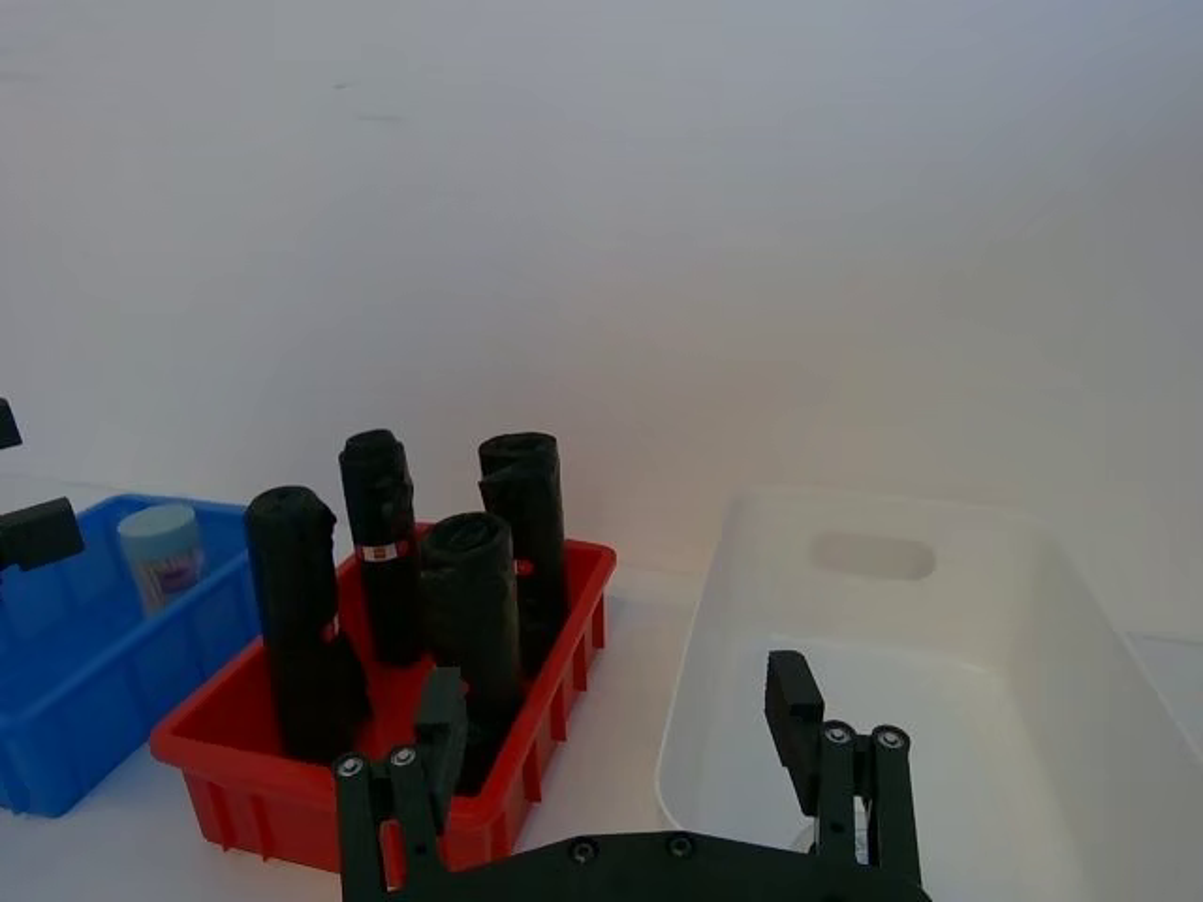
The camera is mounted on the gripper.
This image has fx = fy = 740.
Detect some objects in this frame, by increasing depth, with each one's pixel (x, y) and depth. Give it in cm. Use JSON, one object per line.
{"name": "black plastic bag roll", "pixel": [467, 559], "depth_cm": 32.6}
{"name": "red plastic basket", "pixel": [247, 795], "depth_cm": 34.4}
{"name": "blue plastic basket", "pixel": [85, 675], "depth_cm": 39.4}
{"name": "white plastic bin", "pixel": [1047, 765], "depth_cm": 39.5}
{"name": "black plastic bag roll", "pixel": [316, 679], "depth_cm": 39.5}
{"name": "black plastic bag roll", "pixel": [519, 483], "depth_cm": 43.0}
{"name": "black plastic bag roll", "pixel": [378, 487], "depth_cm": 45.2}
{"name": "small container with lid", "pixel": [162, 545], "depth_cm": 51.7}

